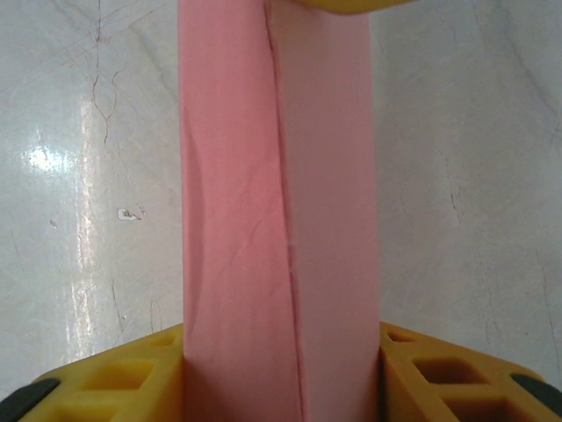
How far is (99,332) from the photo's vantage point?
16.7cm

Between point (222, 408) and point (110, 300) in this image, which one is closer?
point (222, 408)

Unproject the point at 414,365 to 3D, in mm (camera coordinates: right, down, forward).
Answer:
(27, 30, 67)

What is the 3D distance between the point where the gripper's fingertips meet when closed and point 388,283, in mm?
102

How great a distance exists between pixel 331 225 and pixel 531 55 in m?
0.194

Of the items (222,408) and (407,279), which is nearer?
(222,408)

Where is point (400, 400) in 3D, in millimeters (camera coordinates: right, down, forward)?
(24, 36, 65)

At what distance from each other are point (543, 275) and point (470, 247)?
4.4cm

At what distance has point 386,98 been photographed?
18.1 cm

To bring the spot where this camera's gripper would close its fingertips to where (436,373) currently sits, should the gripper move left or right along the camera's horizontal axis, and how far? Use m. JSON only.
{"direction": "right", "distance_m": 0.032}

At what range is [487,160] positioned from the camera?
0.184 meters

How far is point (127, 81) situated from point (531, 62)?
21.5 cm

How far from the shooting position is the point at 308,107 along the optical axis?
0.226 ft

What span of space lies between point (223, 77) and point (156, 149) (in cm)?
11.4

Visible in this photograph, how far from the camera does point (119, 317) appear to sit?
168 millimetres

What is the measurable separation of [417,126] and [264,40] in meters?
0.138

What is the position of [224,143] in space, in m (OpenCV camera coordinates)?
(-0.010, -0.014, 0.069)

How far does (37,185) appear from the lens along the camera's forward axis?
0.548 feet

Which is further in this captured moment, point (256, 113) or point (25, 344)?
point (25, 344)

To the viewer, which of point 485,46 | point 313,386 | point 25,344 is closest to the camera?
point 313,386

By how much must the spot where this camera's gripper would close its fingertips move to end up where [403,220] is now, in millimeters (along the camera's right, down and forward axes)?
(65, -31, 87)

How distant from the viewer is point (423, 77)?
182 millimetres

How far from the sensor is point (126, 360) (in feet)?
0.234

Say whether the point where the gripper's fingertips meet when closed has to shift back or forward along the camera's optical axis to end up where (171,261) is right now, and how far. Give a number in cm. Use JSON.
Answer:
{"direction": "forward", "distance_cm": 7.8}

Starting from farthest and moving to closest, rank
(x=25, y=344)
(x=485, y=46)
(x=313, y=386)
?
1. (x=485, y=46)
2. (x=25, y=344)
3. (x=313, y=386)

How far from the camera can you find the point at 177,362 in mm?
70

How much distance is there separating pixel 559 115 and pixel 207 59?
0.207 m
